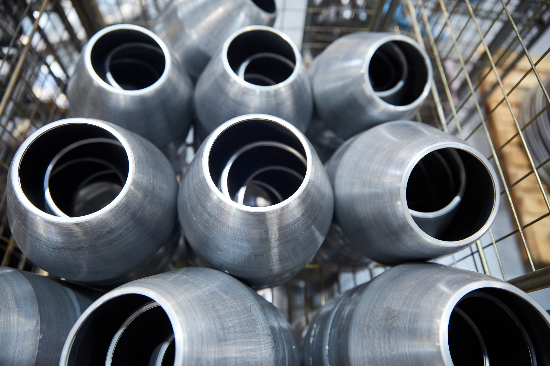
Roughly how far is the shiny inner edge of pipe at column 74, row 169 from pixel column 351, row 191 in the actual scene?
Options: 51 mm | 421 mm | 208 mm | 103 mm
208 mm
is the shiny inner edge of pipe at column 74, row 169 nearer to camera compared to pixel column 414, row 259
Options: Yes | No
No
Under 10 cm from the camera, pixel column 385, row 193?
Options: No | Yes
No
